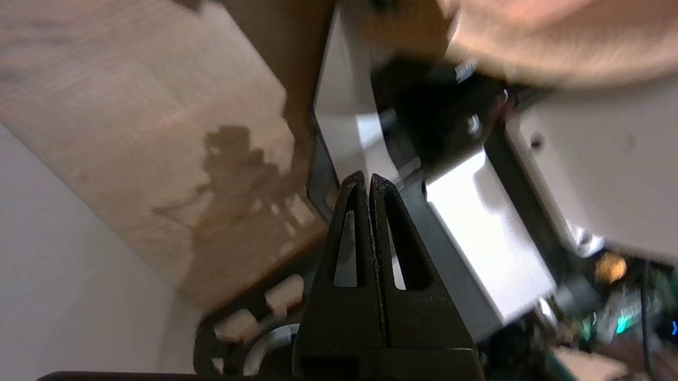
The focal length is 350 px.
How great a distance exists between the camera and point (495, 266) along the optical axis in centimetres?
27.7

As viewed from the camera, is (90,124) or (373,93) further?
(90,124)

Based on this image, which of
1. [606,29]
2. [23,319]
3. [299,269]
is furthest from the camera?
[23,319]

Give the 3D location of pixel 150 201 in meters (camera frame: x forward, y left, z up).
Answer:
(0.780, 0.432, -0.020)

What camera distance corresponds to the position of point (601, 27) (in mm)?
151

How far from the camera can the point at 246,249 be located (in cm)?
86.1

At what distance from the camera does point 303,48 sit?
69.4 cm

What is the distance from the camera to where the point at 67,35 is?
639 millimetres

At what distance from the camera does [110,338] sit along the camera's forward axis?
59.8 centimetres

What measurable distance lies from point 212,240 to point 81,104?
0.388 meters

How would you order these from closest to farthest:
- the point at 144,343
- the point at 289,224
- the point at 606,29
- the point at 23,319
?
the point at 606,29 → the point at 23,319 → the point at 144,343 → the point at 289,224

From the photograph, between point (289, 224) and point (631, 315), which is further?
point (289, 224)

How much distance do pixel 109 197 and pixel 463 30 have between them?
841mm

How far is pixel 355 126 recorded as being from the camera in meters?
0.503

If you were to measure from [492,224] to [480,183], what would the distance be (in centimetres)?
3.6

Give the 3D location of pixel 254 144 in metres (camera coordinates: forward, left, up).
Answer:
(0.757, 0.188, 0.108)

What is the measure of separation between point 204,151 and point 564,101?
2.257 feet

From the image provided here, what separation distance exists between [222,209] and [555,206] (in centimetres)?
69.8

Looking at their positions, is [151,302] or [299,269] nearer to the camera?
[299,269]

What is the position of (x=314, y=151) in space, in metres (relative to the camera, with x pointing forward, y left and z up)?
(0.532, 0.039, 0.064)

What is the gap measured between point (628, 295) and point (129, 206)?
0.869 metres

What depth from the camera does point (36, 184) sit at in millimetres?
661

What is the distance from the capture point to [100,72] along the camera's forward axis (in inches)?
26.32
